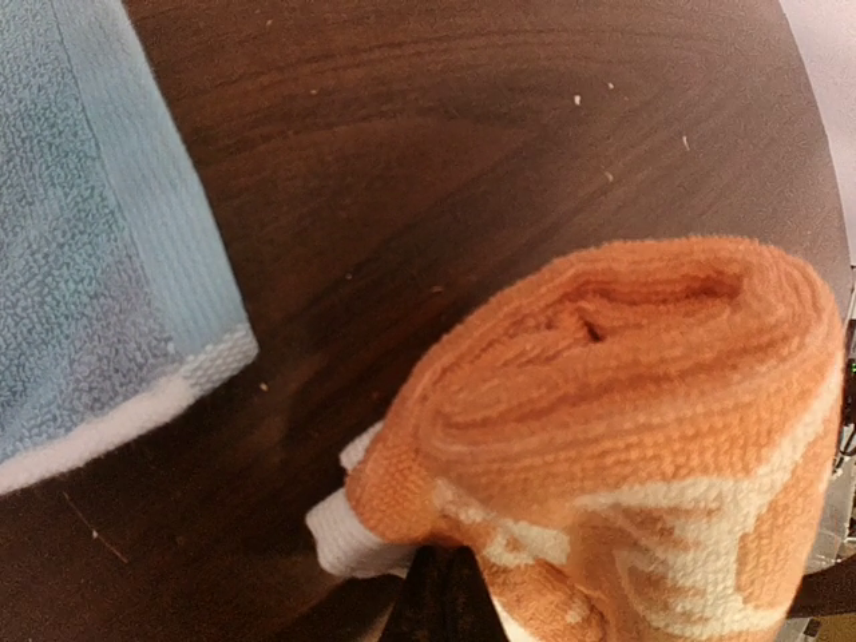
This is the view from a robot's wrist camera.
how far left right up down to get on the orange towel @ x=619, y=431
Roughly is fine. Right: 1 inch, then up: 2 inches
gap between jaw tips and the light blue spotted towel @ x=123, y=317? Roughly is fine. About 3 inches
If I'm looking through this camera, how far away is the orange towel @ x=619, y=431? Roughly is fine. About 2 inches
